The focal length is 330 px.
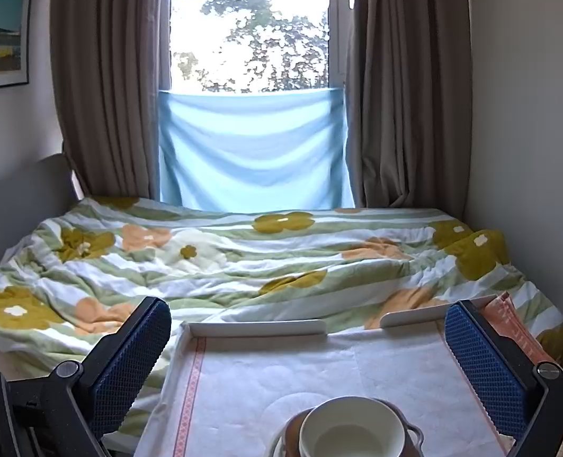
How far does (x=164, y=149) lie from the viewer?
167.3cm

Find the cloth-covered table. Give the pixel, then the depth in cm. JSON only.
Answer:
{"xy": [245, 413], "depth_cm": 44.1}

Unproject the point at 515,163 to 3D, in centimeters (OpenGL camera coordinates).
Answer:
(97.0, 25.9, -108.9)

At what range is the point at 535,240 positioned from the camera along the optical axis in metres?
0.990

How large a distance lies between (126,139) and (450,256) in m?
1.552

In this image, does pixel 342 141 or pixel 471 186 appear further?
pixel 342 141

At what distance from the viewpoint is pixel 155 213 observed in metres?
1.567

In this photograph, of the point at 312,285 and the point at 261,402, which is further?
the point at 312,285

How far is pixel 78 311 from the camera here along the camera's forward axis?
0.872 m

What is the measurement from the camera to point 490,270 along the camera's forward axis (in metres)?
0.913

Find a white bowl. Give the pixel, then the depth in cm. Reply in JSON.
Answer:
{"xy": [352, 438], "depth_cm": 33.4}

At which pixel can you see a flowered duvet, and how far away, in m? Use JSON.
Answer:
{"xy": [230, 264], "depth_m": 1.187}

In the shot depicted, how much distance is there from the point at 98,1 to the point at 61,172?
90.1 centimetres

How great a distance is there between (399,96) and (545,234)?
90.0 centimetres

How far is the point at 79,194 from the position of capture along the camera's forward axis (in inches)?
61.43

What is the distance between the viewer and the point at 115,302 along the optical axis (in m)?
0.974

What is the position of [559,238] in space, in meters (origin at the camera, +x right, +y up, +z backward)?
(0.982, -0.055, -0.851)

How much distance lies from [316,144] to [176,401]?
4.843 feet

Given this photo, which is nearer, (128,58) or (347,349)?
(347,349)

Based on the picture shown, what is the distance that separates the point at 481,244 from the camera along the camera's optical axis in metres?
0.968
